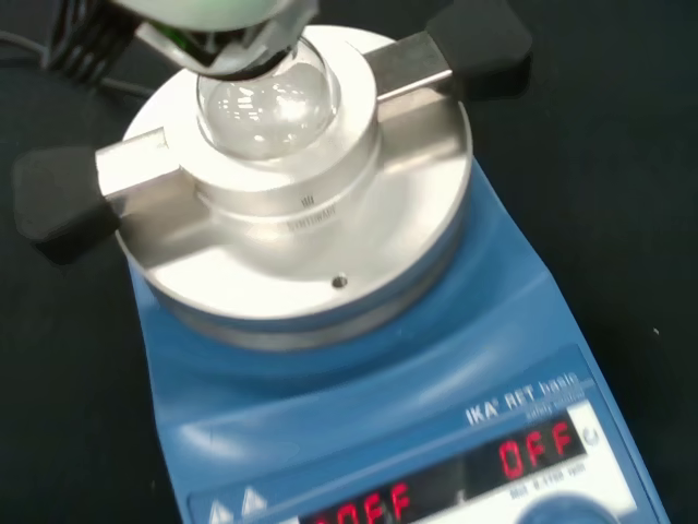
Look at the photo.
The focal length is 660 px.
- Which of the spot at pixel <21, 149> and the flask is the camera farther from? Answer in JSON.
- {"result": "spot at pixel <21, 149>"}
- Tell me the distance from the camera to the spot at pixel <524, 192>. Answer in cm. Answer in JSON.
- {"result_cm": 34.8}
